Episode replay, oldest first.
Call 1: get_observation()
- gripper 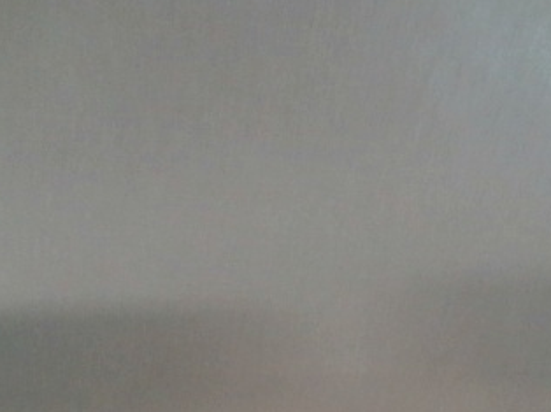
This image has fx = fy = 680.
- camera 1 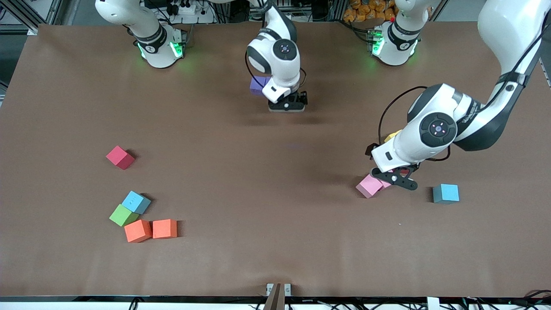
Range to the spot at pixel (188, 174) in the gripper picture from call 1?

about 0.198 m

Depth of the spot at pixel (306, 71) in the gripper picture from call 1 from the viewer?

about 0.195 m

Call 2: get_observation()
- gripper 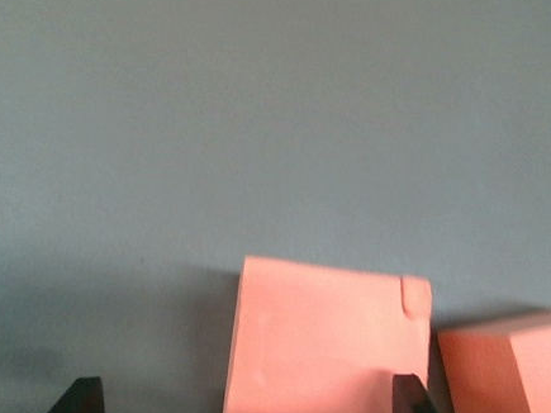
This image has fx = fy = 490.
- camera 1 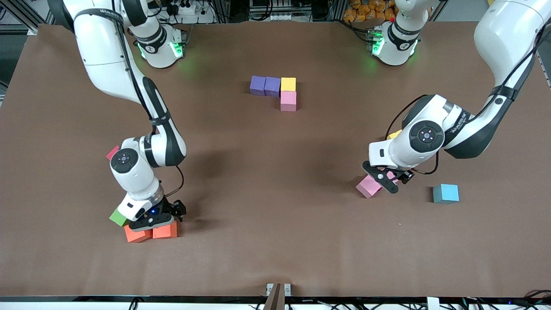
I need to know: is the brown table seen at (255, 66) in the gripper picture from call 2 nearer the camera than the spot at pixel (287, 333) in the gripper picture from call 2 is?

no

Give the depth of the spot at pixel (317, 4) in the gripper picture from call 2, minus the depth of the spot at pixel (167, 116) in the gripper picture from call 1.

0.050 m

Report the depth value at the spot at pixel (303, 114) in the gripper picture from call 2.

about 0.234 m

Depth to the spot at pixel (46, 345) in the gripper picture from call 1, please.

about 0.203 m

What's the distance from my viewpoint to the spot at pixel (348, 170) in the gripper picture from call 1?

about 0.195 m

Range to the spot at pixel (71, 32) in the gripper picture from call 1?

about 0.200 m

